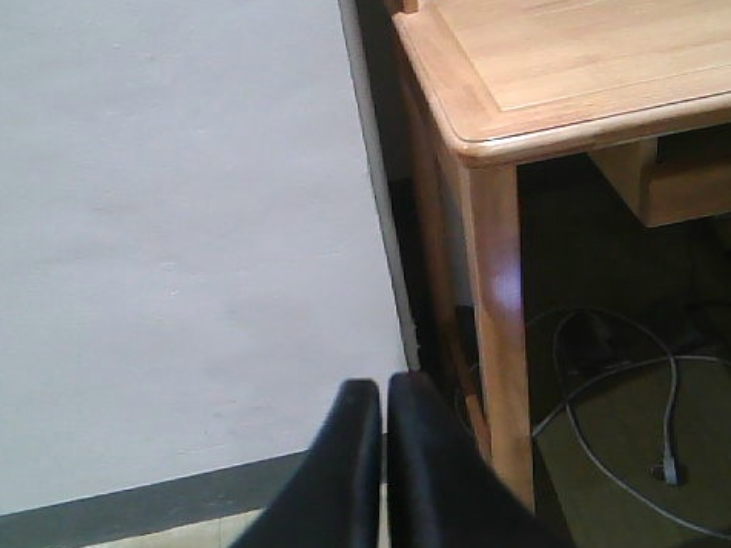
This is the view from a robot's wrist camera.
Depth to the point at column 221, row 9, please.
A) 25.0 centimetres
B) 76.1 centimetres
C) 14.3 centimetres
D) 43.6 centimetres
B)
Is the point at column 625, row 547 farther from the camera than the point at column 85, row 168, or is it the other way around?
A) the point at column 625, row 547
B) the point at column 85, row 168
A)
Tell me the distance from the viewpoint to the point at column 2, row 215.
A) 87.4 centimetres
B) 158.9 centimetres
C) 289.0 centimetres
A)
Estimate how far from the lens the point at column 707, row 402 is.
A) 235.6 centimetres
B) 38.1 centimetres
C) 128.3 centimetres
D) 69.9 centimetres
C)
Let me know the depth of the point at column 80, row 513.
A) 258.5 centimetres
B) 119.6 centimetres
B)
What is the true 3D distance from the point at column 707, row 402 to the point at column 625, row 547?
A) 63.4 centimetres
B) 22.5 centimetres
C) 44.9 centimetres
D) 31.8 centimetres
D)
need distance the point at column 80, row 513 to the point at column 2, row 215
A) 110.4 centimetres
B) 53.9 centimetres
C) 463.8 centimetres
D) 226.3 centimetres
B)
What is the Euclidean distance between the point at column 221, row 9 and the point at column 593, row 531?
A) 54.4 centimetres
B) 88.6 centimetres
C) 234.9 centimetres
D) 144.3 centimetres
B)
